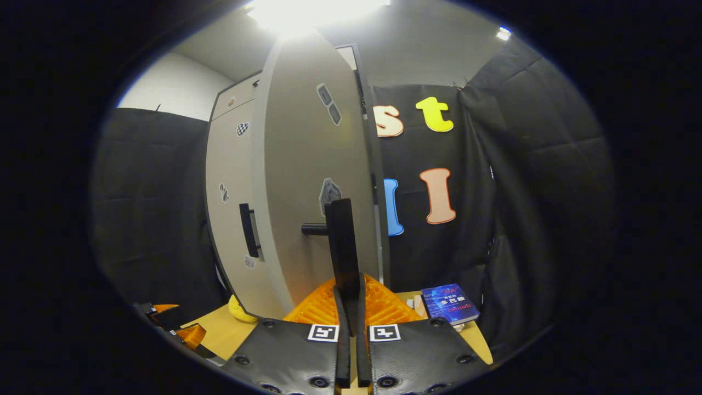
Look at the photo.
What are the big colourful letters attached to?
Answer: The black curtain
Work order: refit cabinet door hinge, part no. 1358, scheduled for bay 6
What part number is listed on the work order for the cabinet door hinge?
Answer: The part number listed is 1358.
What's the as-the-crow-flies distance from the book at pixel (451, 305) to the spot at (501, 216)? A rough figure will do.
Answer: 59 cm
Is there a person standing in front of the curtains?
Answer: No, nobody is there.
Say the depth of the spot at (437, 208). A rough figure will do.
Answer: 85 cm
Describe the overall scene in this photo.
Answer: A wide fisheye view shows a gripper in front of a tall grey cabinet with an open door and dark handles. Black curtains hang behind it, with large colourful cut-out letters on them. Some items, including a blue one and a yellow one, sit on a light wooden surface below.
